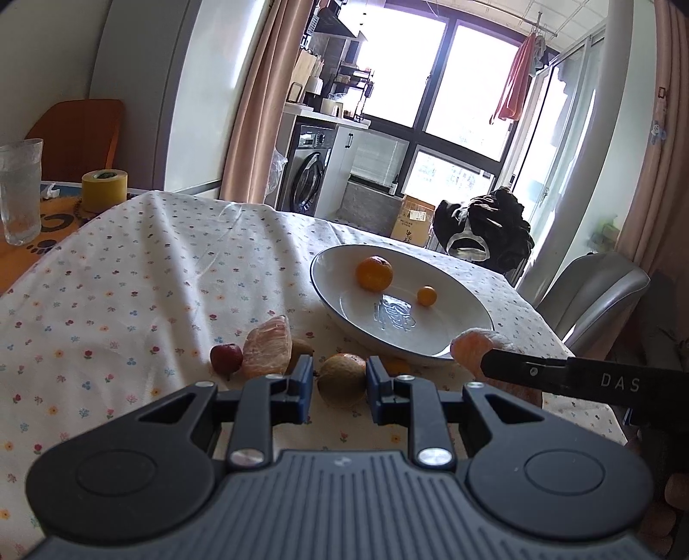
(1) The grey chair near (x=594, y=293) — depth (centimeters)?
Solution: 90.2 cm
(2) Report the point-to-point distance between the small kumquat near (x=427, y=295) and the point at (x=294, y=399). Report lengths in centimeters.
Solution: 29.7 cm
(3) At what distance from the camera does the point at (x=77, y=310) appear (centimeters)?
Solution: 20.4 cm
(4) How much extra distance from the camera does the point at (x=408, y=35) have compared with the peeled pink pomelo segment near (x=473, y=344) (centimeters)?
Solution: 194.4 cm
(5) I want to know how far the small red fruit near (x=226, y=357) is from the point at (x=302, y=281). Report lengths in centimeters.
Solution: 15.2 cm
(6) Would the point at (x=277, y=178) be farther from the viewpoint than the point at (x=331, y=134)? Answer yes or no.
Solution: no
